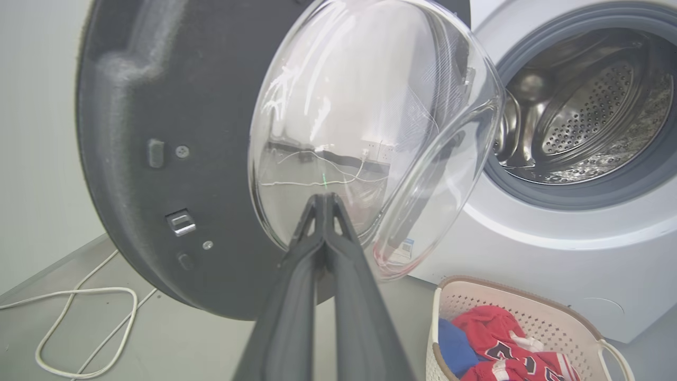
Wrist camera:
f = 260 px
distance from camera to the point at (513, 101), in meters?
0.741 meters
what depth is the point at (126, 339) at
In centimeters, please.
55.9 centimeters
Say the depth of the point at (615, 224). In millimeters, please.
457 millimeters
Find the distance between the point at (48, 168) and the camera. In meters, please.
0.610 meters
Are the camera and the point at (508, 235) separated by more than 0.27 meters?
yes
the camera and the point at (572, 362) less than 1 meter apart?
yes
